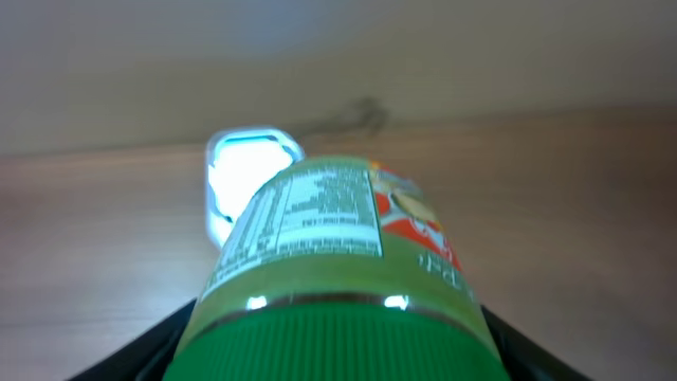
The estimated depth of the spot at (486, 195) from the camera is thirty-seven centimetres.
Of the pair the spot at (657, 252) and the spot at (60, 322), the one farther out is the spot at (60, 322).
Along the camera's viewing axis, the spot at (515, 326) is thirty-one centimetres out.
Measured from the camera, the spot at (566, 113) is thirty-eight centimetres away.
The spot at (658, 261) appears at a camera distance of thirty-two centimetres.
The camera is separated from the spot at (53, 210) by forty-seven centimetres.
